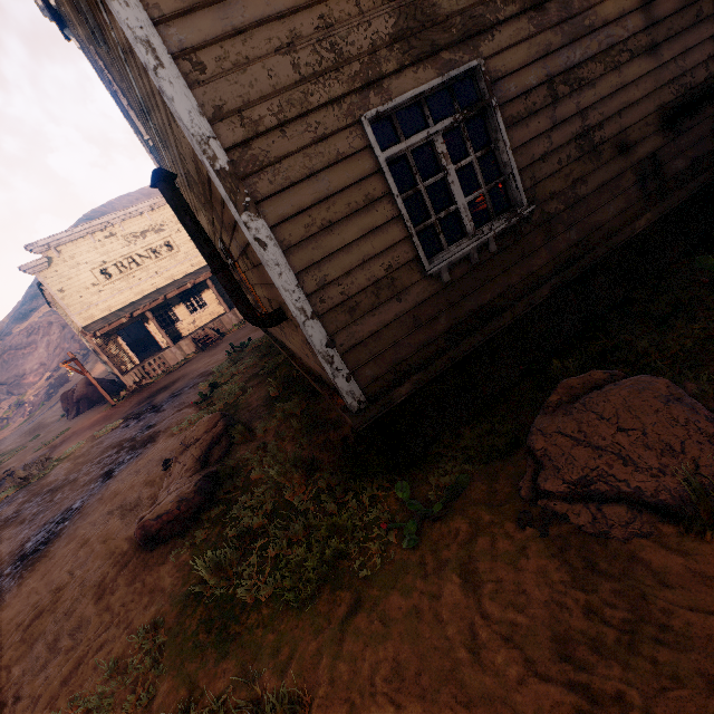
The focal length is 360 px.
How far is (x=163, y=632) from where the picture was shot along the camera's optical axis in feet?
12.2

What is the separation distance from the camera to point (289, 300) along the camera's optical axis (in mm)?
3172

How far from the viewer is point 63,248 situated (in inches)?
768

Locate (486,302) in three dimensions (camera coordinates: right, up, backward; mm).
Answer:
(1430, 595, -3928)

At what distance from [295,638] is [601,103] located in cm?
621

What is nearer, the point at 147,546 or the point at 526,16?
the point at 526,16

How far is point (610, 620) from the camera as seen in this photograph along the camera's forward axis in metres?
2.12

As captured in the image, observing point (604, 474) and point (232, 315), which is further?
point (232, 315)

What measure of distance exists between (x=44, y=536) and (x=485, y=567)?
9401 mm

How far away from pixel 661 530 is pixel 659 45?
209 inches

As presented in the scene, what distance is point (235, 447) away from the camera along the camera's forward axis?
671 centimetres

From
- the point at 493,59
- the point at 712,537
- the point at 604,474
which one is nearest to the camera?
the point at 712,537

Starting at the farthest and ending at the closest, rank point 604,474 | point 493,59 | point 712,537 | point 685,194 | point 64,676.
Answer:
1. point 685,194
2. point 64,676
3. point 493,59
4. point 604,474
5. point 712,537

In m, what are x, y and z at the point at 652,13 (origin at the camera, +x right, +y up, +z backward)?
(3.31, 3.85, -4.01)

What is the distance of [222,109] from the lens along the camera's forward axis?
8.94 feet

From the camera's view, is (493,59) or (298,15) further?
(493,59)

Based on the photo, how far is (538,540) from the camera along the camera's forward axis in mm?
2711

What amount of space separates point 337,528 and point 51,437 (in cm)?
2301

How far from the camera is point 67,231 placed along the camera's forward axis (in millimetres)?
19375

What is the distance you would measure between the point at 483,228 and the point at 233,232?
8.94 ft

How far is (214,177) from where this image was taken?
112 inches

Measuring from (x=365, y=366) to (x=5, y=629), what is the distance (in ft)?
22.0

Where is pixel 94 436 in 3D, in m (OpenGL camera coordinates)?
(-10.53, -3.20, -14.30)
